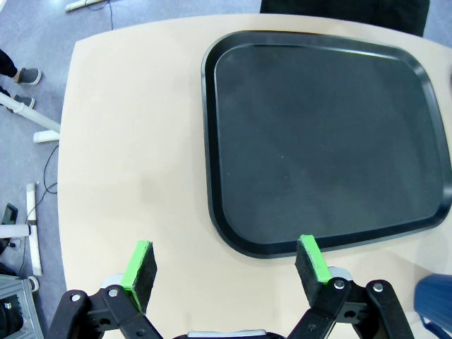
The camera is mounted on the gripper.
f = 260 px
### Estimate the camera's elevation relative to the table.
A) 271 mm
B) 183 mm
A) 271 mm

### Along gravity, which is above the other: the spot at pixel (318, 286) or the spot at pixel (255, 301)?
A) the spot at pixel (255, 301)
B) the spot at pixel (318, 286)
B) the spot at pixel (318, 286)

